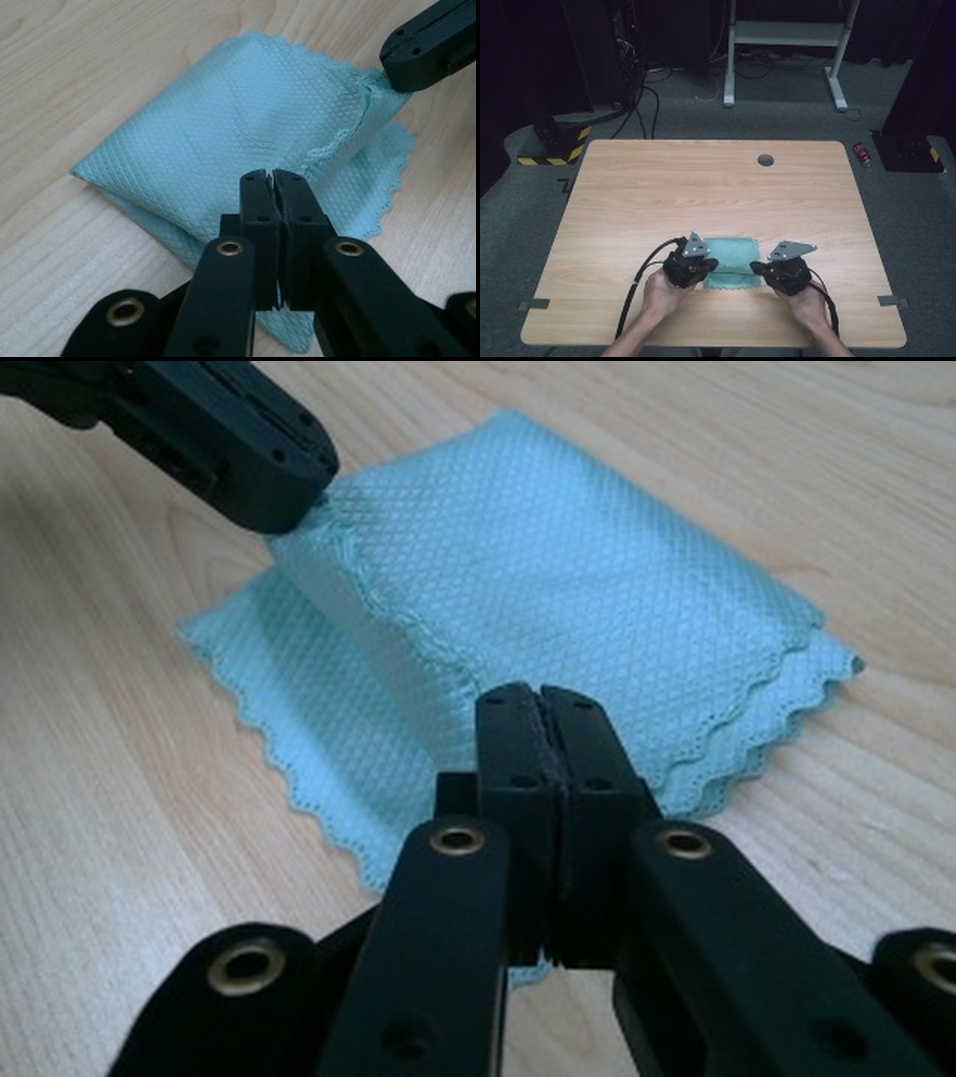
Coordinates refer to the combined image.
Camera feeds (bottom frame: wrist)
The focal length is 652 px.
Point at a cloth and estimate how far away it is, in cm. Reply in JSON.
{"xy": [563, 553], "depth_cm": 17.0}
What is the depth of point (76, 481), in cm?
22.5
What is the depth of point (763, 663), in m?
0.152
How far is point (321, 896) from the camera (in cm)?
14.1
